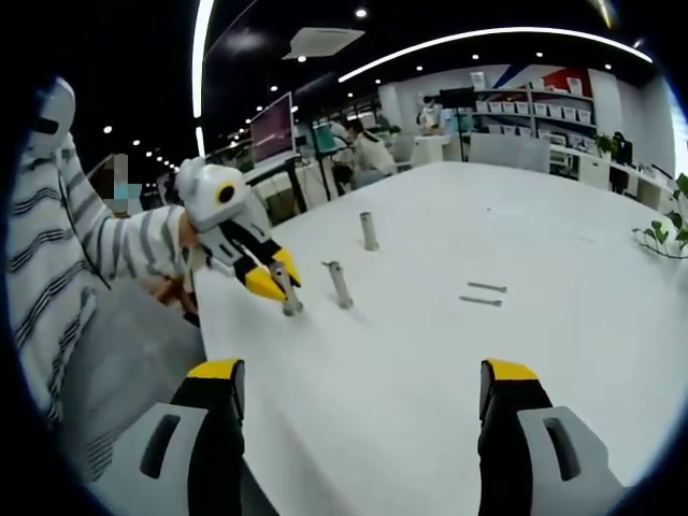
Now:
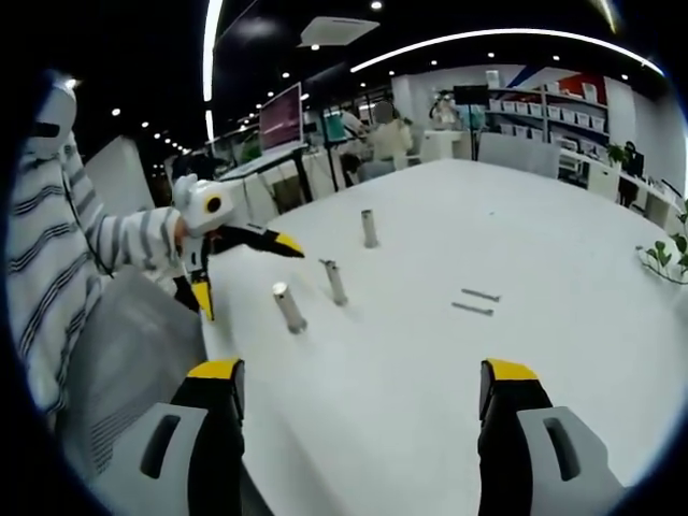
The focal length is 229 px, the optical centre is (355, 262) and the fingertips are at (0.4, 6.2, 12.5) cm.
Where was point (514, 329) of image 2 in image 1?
[523, 318]
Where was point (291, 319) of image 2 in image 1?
[294, 321]
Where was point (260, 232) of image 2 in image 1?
[261, 240]
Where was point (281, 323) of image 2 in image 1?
[283, 324]
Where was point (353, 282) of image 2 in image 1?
[356, 285]
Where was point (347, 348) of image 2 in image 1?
[354, 349]
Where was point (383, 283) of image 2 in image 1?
[386, 283]
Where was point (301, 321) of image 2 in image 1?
[304, 324]
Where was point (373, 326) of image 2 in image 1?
[380, 325]
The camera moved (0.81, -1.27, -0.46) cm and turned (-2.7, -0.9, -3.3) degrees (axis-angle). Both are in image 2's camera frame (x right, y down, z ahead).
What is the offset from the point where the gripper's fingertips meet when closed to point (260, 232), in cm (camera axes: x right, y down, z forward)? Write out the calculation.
Same point in image 1: (261, 240)
Lens distortion: small
Without the rotation = (261, 240) rotated by (2.7, 0.9, 3.3) degrees = (266, 224)
Parallax in y = 224 − 232 = -8 px, too small to triangulate
Depth ≈ 30.4 cm
Right of the camera ≈ -13.4 cm
Down from the camera ≈ -4.3 cm
From the fingertips = (right, down, depth) − fingertips = (-13.4, -4.3, 30.4) − (0.4, 6.2, 12.5) = (-13.8, -10.5, 17.9) cm
Between the fingers? no
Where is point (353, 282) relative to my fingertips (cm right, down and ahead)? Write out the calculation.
Same point in image 1: (356, 285)
Lens distortion: small
Without the rotation = (356, 285) rotated by (2.7, 0.9, 3.3) degrees = (359, 274)
Parallax in y = 274 − 282 = -8 px, too small to triangulate
Depth ≈ 32.9 cm
Right of the camera = (x − centre x) × depth ÷ focal length = (353 − 355) × 32.9 ÷ 229 = -0.3 cm
Down from the camera = (y − centre y) × depth ÷ focal length = (282 − 262) × 32.9 ÷ 229 = 2.9 cm
From the fingertips = (right, down, depth) − fingertips = (-0.3, 2.9, 32.9) − (0.4, 6.2, 12.5) = (-0.7, -3.3, 20.4) cm
Between the fingers? no
